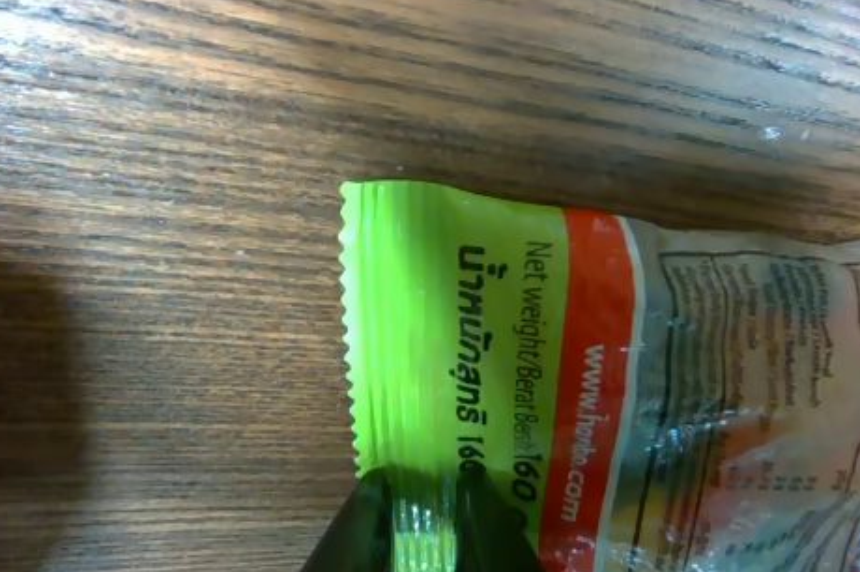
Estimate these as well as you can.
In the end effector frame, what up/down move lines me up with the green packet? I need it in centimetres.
2.1cm up.
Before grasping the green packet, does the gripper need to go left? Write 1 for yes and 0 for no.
0
